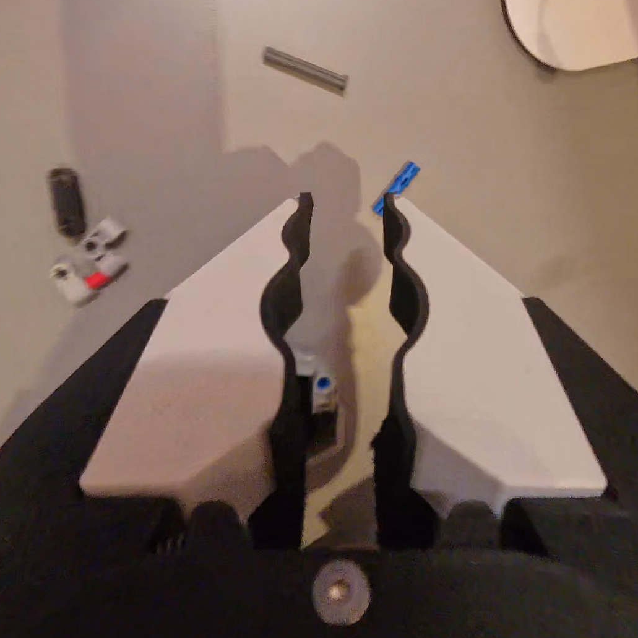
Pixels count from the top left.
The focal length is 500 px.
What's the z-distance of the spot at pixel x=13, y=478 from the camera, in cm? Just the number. 6.9
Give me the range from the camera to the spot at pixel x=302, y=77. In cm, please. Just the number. 17.2
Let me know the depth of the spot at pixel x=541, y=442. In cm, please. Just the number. 7.0
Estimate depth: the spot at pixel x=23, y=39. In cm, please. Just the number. 15.8
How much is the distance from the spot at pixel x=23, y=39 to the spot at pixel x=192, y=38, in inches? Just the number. 2.1
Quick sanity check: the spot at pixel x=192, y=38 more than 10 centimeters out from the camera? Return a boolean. True
